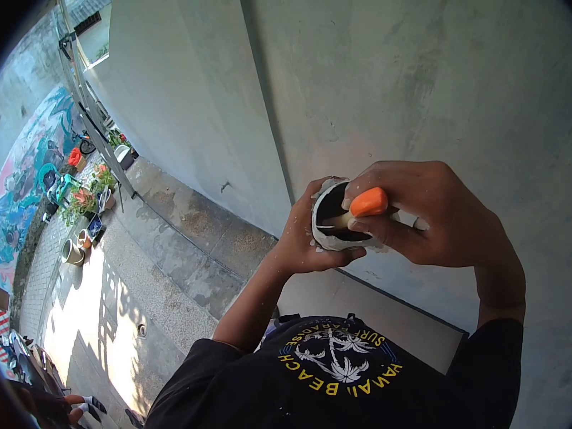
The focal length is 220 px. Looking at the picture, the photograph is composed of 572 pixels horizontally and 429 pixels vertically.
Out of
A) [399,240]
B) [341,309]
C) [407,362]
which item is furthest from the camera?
[341,309]

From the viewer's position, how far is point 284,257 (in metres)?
0.304

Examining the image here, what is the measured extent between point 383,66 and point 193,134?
1079 millimetres

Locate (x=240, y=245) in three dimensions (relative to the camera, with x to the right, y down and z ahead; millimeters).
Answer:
(-362, 239, 1692)

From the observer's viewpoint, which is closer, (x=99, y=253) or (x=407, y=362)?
(x=407, y=362)

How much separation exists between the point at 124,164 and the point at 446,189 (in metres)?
3.526

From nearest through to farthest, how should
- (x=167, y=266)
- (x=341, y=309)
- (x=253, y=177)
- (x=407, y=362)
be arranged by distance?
(x=407, y=362), (x=253, y=177), (x=341, y=309), (x=167, y=266)

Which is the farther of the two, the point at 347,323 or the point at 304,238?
the point at 347,323

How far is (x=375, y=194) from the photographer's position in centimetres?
13.7

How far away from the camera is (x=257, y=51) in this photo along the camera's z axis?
1.336 ft

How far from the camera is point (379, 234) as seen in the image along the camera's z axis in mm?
157

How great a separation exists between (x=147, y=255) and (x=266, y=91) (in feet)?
6.321

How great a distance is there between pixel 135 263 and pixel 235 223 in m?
1.130

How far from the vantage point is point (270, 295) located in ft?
1.115

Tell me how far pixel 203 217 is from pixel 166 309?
889 millimetres

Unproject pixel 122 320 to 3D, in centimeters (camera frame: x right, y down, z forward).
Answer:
(-156.0, 96.7, 145.2)

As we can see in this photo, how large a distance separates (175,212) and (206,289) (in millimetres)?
862

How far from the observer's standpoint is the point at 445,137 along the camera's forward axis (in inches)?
12.68

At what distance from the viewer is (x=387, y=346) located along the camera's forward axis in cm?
26.6

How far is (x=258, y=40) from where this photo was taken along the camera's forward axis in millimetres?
384

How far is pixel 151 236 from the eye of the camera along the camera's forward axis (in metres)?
1.862

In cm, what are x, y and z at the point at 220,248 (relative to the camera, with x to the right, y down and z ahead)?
(-53.4, 27.2, 171.0)

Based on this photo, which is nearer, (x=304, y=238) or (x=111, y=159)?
(x=304, y=238)
